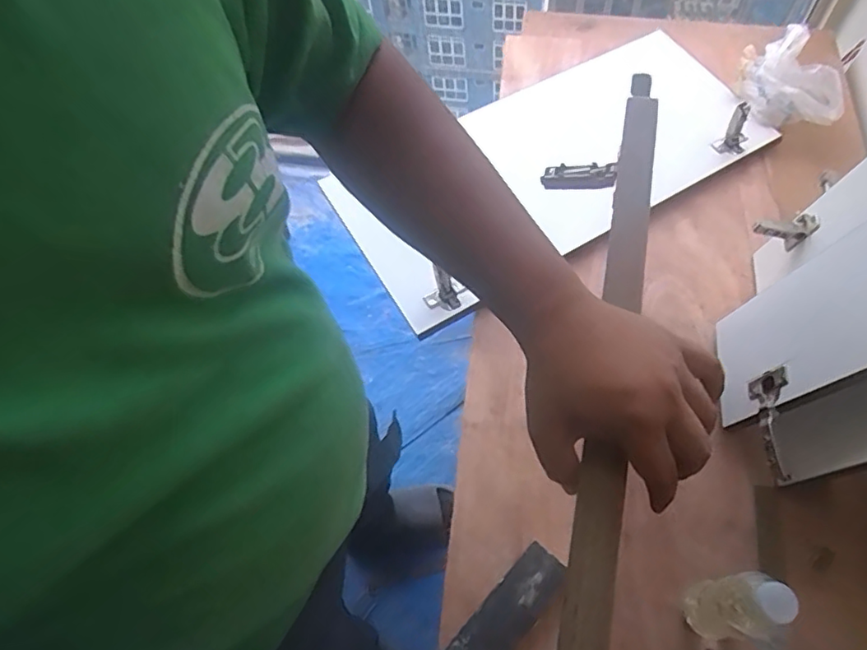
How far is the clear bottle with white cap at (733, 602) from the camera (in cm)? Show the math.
Opposite edges: (681, 605), (799, 605)
Real size ≈ 11.5 cm
Size in the image = 799 - 681 = 118 px
Focal length ≈ 580 px
Depth = focal length · real size / size in the image = 580 · 11.5 / 118 = 56.5 cm
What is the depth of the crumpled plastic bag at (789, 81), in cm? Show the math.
Opposite edges: (738, 80), (842, 80)
Real size ≈ 17.4 cm
Size in the image = 842 - 738 = 104 px
Depth = focal length · real size / size in the image = 580 · 17.4 / 104 = 97.0 cm
